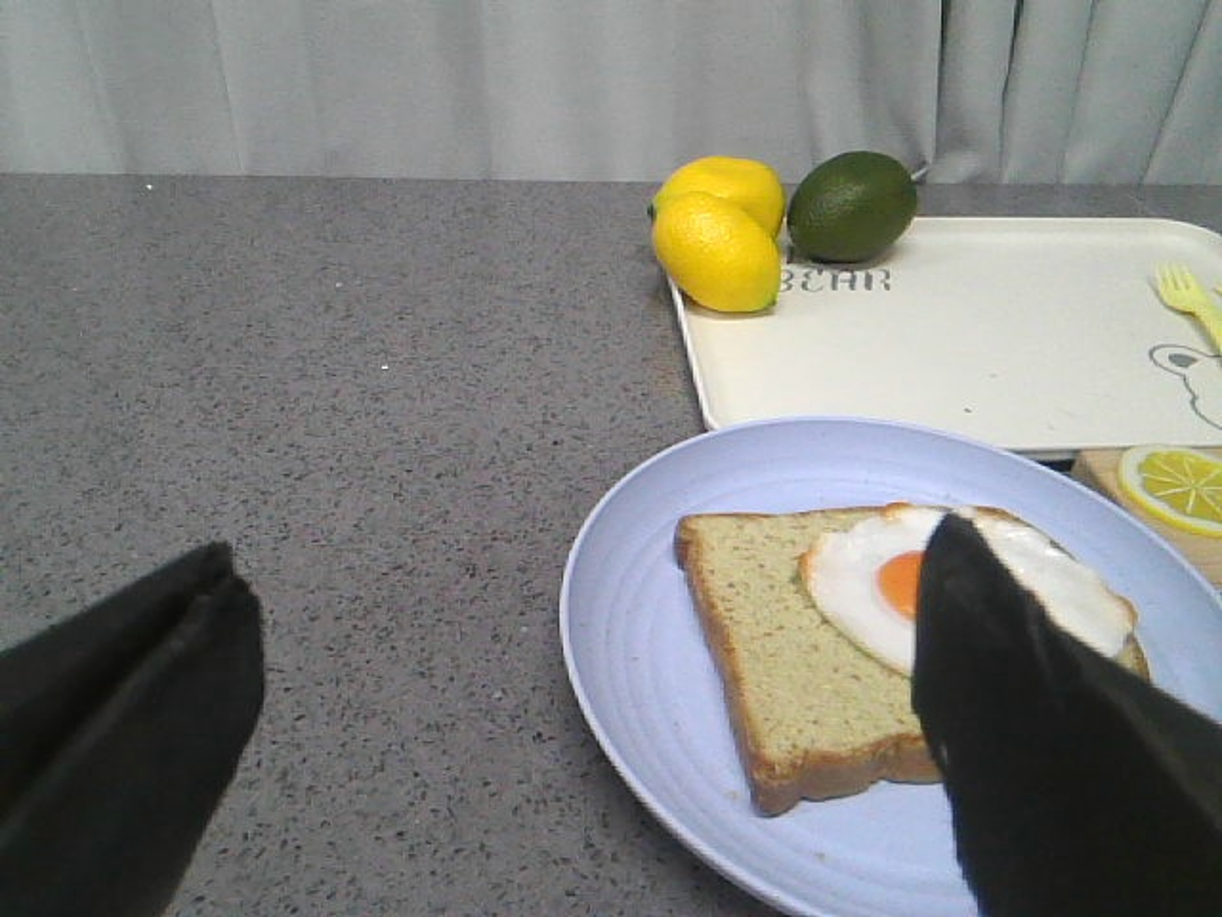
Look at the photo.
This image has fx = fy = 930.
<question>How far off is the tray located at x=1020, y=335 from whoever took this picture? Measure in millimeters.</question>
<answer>531</answer>
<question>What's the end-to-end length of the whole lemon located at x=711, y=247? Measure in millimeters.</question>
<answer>84</answer>
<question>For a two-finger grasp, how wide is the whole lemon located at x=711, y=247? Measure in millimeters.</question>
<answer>53</answer>
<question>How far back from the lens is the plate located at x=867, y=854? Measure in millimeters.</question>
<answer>267</answer>
